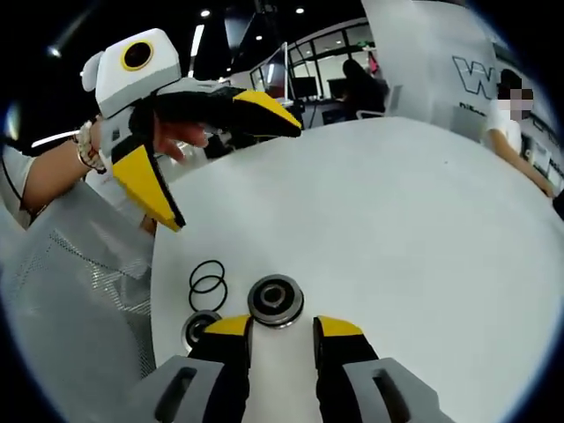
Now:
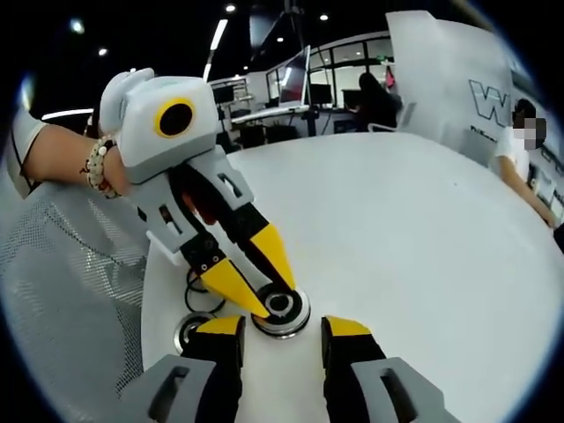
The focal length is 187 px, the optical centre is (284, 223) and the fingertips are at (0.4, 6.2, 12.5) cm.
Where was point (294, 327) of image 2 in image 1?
[289, 316]
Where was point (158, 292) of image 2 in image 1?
[163, 296]
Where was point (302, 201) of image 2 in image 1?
[293, 196]
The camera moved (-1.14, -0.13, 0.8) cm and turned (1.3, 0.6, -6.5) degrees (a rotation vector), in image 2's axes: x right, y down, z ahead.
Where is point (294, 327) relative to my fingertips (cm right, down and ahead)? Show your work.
In image 1: (289, 316)
Lens distortion: too large to triangulate
Depth by eye ~ 10.6 cm
Right of the camera ~ 0.7 cm
Down from the camera ~ 6.6 cm
Offset = (right, down, depth) - fingertips = (0.7, 6.6, 10.6) - (0.4, 6.2, 12.5) = (0.3, 0.4, -1.9) cm
Between the fingers? yes
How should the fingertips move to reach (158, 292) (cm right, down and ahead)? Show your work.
In image 1: (163, 296)
Lens distortion: too large to triangulate
Depth by eye ~ 15.0 cm
Right of the camera ~ -12.9 cm
Down from the camera ~ 7.0 cm
Offset = (right, down, depth) - fingertips = (-12.9, 7.0, 15.0) - (0.4, 6.2, 12.5) = (-13.3, 0.8, 2.5) cm
Between the fingers? no
